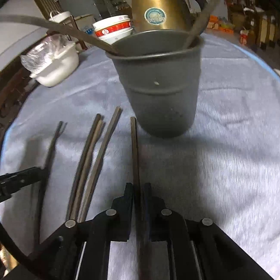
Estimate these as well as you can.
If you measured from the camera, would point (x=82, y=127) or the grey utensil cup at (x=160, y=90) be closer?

the grey utensil cup at (x=160, y=90)

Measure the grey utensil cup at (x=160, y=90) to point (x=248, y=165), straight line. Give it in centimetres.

12.4 cm

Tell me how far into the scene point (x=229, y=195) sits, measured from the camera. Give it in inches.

4.0 in

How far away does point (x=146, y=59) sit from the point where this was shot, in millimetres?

70 mm

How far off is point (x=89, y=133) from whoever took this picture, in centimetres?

17.0 cm

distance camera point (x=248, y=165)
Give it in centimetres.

10.9 cm

